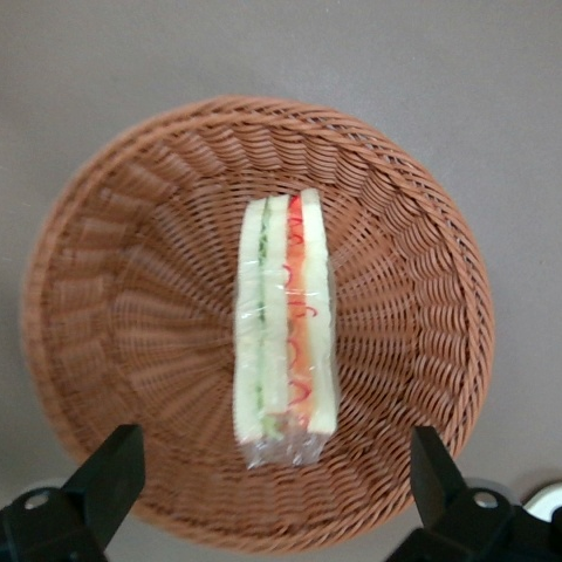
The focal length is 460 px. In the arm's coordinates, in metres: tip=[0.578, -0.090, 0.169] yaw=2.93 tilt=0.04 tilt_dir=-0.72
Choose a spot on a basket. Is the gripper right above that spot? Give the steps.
Basket: pixel (128, 307)
Spot straight below the gripper: (291, 380)
Error right in the image: about -0.124 m
Error up in the image: about 0.015 m
Image right, in the arm's axes = (cos(yaw), sin(yaw)) = (cos(2.93), sin(2.93)) = (-0.978, 0.210)
Image up, in the arm's axes = (-sin(yaw), cos(yaw)) = (-0.210, -0.978)
Move = error right * image right + error up * image up = -0.124 * (-0.978, 0.210) + 0.015 * (-0.210, -0.978) = (0.118, -0.041) m
New position = tip + move = (0.578, -0.090) + (0.118, -0.041) = (0.696, -0.131) m
Distance to move = sqrt(0.118^2 + (-0.041)^2) = 0.125 m
Lined up (within 0.02 m)? 0.125 >= 0.02, so no
